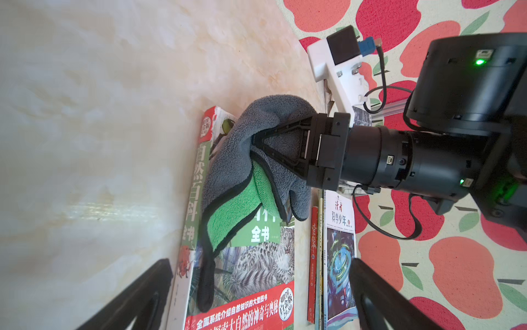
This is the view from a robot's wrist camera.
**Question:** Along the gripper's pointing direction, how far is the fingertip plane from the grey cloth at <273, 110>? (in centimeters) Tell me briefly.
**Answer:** About 13.6cm along the axis.

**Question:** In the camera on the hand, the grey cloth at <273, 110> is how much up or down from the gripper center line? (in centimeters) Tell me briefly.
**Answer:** 4.5cm up relative to the gripper axis.

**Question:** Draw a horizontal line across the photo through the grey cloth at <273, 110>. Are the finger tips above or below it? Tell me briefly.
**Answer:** In the photo, the finger tips are below the grey cloth at <273, 110>.

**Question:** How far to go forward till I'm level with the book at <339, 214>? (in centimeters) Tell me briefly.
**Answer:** About 29.1cm.

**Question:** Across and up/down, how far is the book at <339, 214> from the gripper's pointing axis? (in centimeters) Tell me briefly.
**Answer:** Move the gripper 19.7cm to the right and 22.9cm down.

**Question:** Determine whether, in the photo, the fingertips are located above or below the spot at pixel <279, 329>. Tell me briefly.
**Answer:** In the photo, the fingertips are above the spot at pixel <279, 329>.

